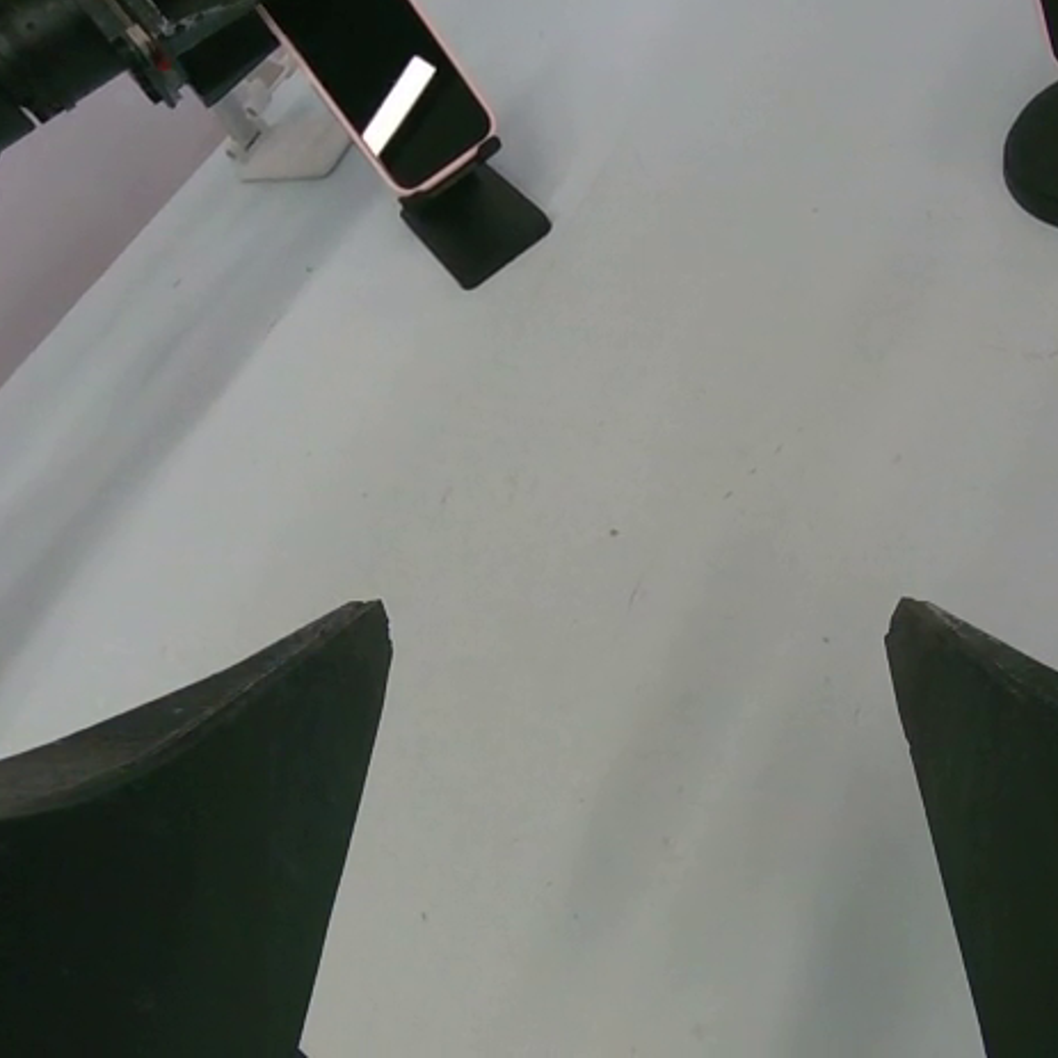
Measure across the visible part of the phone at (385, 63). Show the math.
Real span ≈ 7.2 cm
Endpoints: (330, 105), (431, 29)
Apparent span = √((431 − 330)² + (105 − 29)²) = 126 px
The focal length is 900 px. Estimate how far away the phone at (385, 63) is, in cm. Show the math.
Distance = focal length × real span / apparent span = 900 × 7.2 / 126 = 51.4 cm
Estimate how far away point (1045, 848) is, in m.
0.093
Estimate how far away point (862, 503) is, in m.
0.385
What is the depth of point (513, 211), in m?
0.571
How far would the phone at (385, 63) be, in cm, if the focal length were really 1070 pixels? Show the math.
Distance = focal length × real span / apparent span = 1070 × 7.2 / 126 = 61.1 cm
